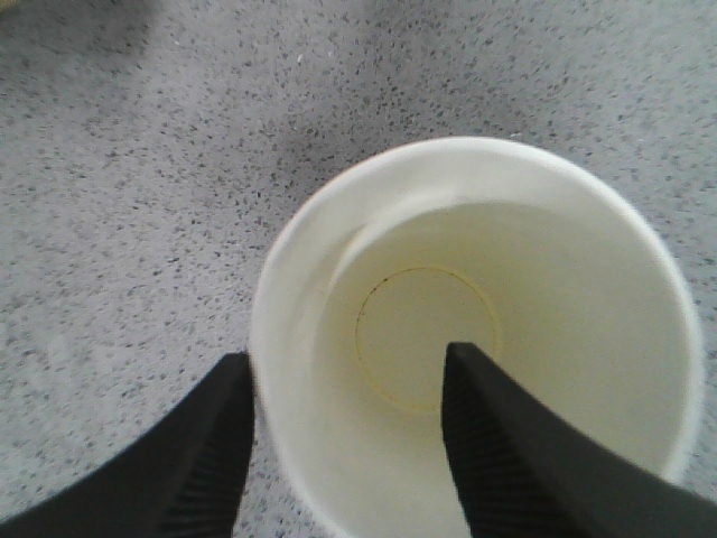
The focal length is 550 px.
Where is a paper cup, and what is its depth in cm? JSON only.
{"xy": [486, 241], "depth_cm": 17.5}
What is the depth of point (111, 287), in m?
0.257
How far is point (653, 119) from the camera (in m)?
0.250
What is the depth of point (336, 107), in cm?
26.3
